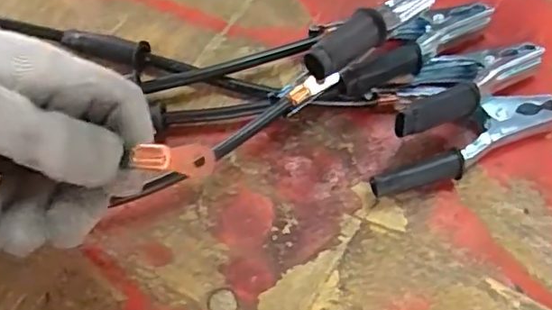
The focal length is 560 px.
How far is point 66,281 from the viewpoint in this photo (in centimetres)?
34.6

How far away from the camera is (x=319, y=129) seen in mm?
401

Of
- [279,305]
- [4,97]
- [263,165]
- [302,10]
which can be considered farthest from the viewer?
[302,10]

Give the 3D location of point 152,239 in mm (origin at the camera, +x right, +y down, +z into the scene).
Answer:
(-79, 55, 361)

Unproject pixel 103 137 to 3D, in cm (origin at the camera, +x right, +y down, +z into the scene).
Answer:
(-7.5, -0.7, 24.7)

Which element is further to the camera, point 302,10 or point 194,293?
point 302,10

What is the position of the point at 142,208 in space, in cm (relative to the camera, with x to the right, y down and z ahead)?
(-8.8, 3.6, 37.1)

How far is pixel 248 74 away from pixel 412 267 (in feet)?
0.596

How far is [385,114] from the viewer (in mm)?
407

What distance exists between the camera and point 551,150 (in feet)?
1.298

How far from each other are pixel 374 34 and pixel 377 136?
8.6 centimetres

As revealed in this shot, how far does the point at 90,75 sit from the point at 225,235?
5.77 inches

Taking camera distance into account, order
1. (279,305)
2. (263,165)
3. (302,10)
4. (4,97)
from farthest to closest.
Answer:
(302,10) > (263,165) > (279,305) > (4,97)

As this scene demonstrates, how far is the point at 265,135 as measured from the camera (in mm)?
395

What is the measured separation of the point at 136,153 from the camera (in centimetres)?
25.1

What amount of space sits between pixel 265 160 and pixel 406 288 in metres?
0.128

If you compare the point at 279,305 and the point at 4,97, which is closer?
the point at 4,97

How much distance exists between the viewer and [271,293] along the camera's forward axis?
1.135ft

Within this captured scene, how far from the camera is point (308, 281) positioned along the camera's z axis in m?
0.349

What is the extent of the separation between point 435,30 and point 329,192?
0.142 meters

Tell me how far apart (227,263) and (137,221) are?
0.219 feet

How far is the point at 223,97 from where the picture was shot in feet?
1.374
